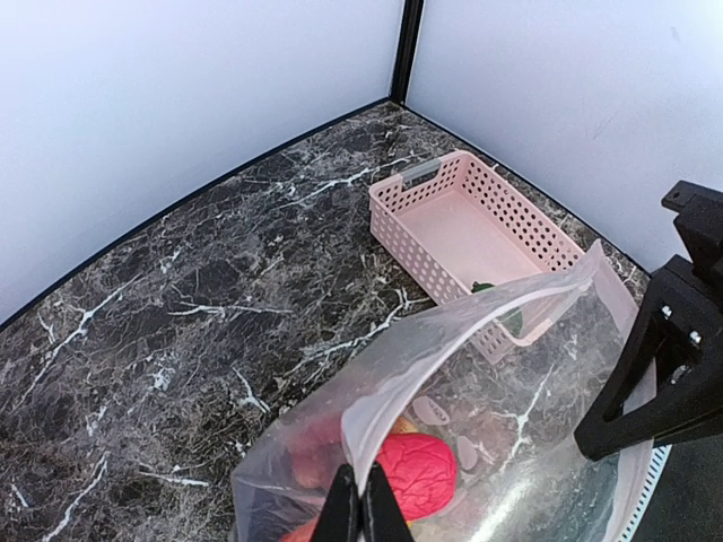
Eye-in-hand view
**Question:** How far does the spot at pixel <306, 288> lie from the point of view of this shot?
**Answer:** The distance from the camera to the spot at pixel <306, 288> is 522 mm.

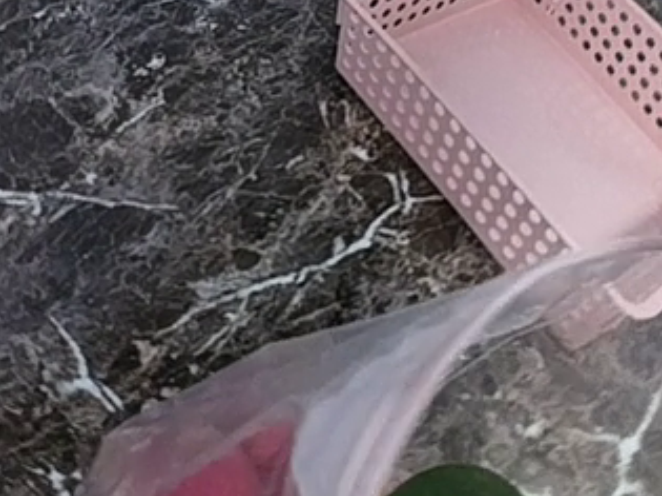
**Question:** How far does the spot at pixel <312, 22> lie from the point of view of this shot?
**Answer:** The distance from the camera to the spot at pixel <312, 22> is 550 mm.

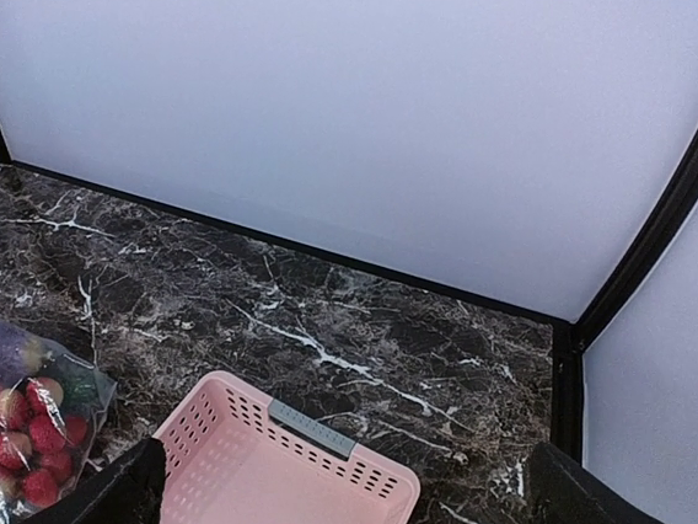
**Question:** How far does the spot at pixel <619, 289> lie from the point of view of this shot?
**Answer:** The distance from the camera to the spot at pixel <619, 289> is 470 mm.

